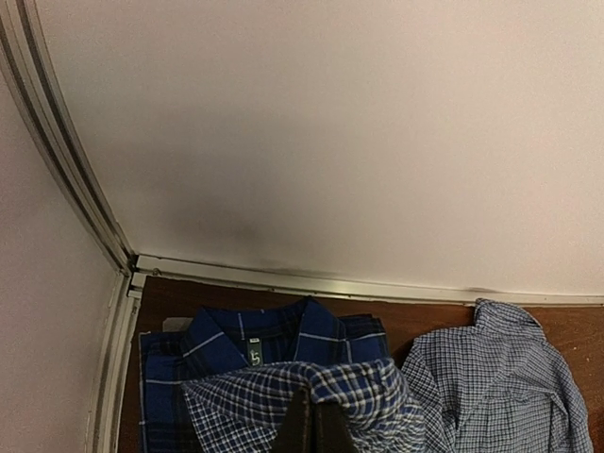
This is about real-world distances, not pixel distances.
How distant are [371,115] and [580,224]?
372mm

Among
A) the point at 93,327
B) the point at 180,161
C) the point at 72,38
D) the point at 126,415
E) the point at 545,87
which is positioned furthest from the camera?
the point at 93,327

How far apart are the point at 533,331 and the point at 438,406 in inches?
11.08

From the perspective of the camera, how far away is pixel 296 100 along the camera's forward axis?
23.1cm

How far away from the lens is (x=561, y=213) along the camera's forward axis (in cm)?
33.1

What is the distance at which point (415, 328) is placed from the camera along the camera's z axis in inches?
18.11

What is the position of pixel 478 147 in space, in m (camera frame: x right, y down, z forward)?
(0.157, -0.082, 0.259)

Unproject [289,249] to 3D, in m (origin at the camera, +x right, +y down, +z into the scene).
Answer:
(-0.027, 0.018, 0.420)

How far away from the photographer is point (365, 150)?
272 mm

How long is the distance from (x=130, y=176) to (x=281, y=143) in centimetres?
17.3

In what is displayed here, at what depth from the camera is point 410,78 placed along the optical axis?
20.9 centimetres

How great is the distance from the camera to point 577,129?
0.222 m

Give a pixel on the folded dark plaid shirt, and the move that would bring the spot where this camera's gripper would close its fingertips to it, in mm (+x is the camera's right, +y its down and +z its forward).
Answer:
(255,340), offset (-60, 59, 234)

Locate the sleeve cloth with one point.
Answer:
[283, 396]

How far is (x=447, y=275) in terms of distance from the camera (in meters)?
0.473

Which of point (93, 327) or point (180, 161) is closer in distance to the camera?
point (180, 161)

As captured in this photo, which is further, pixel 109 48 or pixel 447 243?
pixel 447 243

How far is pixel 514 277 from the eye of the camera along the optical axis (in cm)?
49.1

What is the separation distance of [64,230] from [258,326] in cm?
25.4
